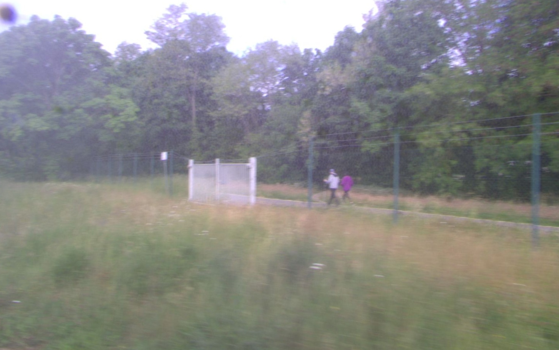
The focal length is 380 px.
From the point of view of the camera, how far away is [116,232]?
259 inches

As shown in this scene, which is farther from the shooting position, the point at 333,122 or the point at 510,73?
the point at 333,122

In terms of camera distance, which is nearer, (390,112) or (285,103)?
(390,112)

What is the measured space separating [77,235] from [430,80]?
17.1 m

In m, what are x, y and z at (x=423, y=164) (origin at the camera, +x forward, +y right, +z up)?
(20.27, 7.82, 0.54)

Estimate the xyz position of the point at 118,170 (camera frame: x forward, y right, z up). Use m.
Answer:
(27.63, -11.65, 0.31)

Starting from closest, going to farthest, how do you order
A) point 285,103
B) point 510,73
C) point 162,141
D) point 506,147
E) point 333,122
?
point 506,147 → point 510,73 → point 333,122 → point 285,103 → point 162,141

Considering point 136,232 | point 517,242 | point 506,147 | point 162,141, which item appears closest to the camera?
point 136,232

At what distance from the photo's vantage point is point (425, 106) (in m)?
17.7

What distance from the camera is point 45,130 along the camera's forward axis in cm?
2950

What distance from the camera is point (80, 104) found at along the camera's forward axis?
31.7m

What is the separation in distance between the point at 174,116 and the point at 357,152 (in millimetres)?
25350

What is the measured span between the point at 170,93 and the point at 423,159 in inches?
1240

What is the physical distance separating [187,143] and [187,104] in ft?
20.6

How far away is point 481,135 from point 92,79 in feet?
95.1

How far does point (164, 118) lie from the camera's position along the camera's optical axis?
4283cm

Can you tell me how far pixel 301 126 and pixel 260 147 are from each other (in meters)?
6.68

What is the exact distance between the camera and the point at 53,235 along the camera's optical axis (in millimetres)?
5866

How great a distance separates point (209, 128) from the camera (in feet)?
146

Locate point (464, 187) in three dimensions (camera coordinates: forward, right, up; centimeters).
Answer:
(2235, 1112, -74)

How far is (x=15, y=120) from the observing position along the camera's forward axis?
29902mm

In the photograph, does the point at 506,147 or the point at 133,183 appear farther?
the point at 133,183

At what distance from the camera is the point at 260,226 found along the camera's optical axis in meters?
5.95
